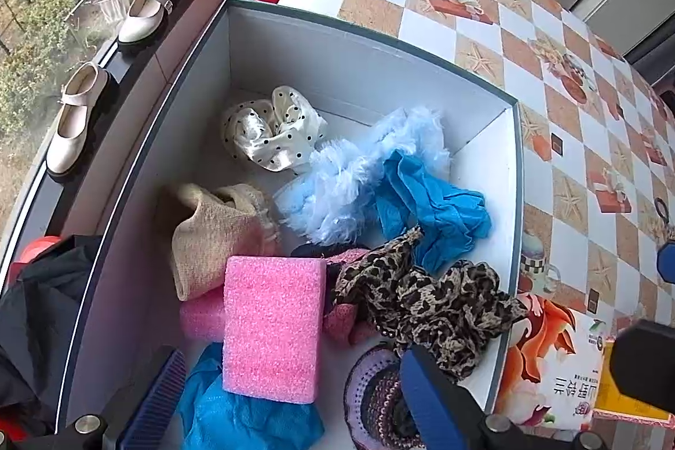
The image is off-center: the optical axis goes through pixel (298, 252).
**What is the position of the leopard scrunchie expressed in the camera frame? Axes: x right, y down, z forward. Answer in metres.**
(0.063, 0.019, 0.157)

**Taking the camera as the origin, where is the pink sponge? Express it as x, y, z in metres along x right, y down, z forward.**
(-0.009, 0.032, 0.164)

